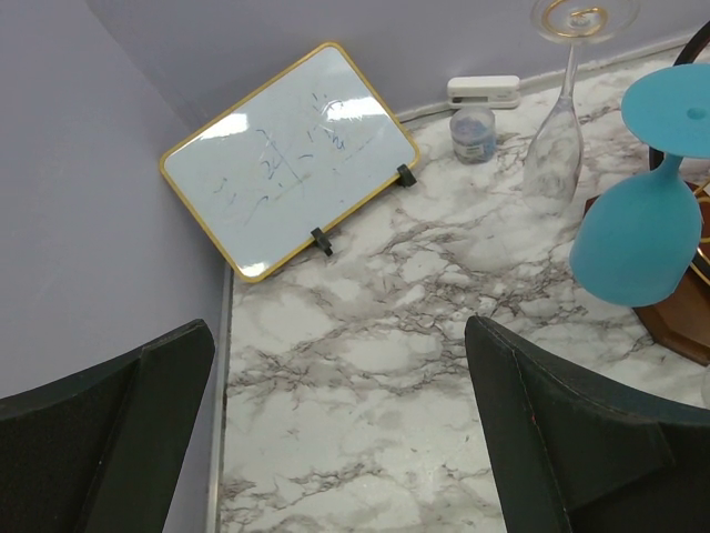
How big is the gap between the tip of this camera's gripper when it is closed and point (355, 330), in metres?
0.383

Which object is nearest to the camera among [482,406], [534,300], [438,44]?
[482,406]

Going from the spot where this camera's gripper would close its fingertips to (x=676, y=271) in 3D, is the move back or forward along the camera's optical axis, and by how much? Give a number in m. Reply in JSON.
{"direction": "forward", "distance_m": 0.182}

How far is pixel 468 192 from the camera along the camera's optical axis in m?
0.584

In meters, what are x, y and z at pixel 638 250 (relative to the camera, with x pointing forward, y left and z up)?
(0.314, -0.204, 0.016)

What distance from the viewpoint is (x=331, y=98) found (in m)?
0.593

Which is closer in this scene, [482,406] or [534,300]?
[482,406]

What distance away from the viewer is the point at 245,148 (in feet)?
1.907

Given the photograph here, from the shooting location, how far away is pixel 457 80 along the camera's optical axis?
2.123 feet

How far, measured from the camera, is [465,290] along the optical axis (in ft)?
1.694

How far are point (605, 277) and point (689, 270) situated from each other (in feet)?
0.552

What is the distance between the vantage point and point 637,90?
9.99 inches

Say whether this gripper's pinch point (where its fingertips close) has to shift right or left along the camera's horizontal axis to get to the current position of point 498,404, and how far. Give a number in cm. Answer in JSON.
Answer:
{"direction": "right", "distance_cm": 4.5}

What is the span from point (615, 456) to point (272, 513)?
1.524 feet

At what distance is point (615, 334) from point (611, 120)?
309 mm

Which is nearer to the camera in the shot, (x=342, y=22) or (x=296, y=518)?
(x=296, y=518)

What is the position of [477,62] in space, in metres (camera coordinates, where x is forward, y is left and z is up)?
(0.643, -0.176, 0.312)

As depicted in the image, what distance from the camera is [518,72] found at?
0.661 m

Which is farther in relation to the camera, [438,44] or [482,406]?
[438,44]

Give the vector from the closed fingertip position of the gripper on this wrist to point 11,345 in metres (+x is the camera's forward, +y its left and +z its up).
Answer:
(0.177, 0.256, -0.037)

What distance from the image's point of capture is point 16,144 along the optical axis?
37.2 cm

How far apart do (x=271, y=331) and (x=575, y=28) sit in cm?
44.5

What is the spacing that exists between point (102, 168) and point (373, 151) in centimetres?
32.8

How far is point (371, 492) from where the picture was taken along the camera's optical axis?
0.436m

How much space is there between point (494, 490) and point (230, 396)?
315 mm

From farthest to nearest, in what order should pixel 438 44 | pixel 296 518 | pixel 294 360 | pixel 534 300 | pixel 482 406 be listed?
pixel 438 44 > pixel 294 360 > pixel 534 300 > pixel 296 518 > pixel 482 406

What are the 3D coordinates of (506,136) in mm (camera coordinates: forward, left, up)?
(615, -209, 193)
